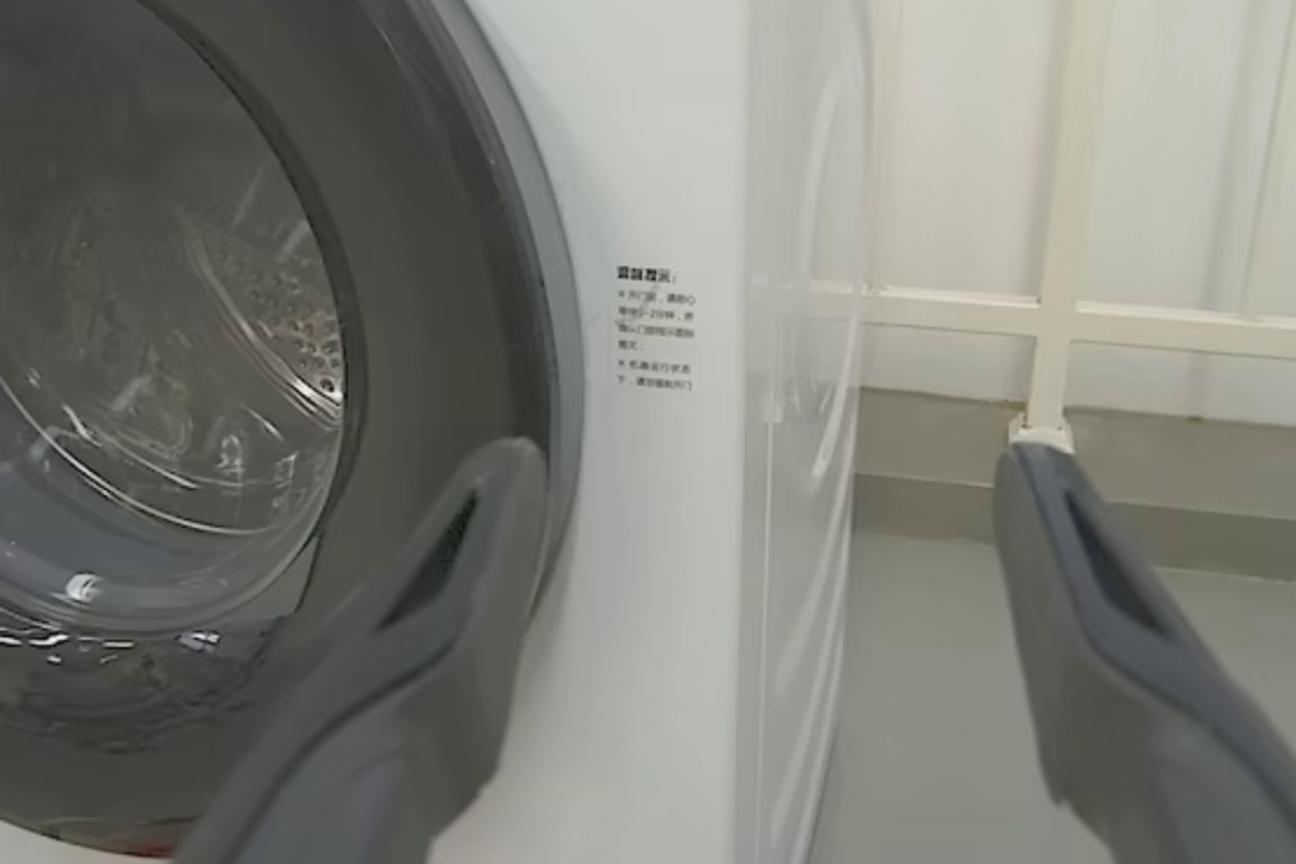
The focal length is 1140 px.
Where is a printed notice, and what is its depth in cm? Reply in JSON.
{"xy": [655, 311], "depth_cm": 42.1}
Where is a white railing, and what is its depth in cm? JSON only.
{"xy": [1061, 318], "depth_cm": 132.8}
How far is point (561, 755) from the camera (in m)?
0.498
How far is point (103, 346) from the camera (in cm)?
54.4
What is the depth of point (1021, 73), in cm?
131.4
